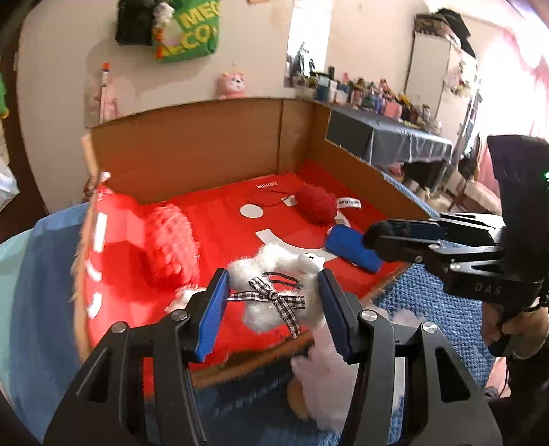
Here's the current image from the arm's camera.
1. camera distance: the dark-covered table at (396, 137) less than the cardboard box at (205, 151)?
No.
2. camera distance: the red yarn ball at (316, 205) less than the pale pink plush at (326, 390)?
No.
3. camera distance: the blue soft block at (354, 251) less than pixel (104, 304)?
No.
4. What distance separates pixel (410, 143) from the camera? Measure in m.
0.950 metres.
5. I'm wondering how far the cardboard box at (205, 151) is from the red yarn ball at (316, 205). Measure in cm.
17.1 centimetres.
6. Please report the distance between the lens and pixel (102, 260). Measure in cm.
15.9 centimetres.
